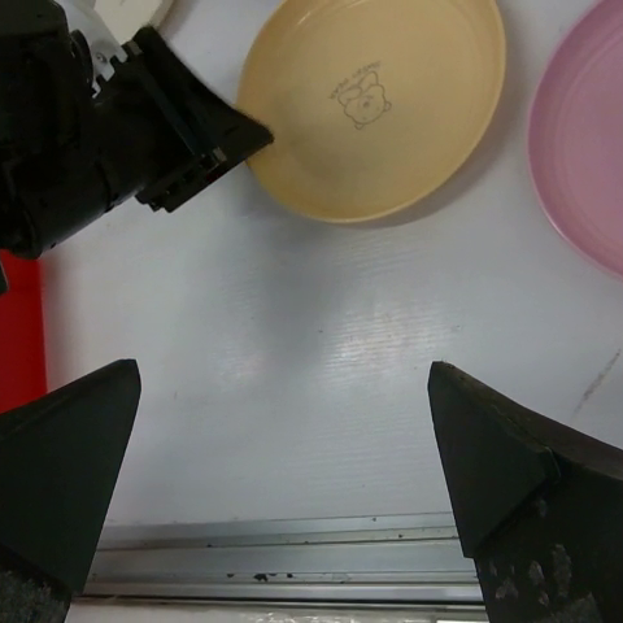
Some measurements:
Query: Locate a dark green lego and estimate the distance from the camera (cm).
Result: no dark green lego in this image
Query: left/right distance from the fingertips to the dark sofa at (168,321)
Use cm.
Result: not in view
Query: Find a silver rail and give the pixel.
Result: (290,571)
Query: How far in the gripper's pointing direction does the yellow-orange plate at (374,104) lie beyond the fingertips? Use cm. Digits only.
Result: 27.4
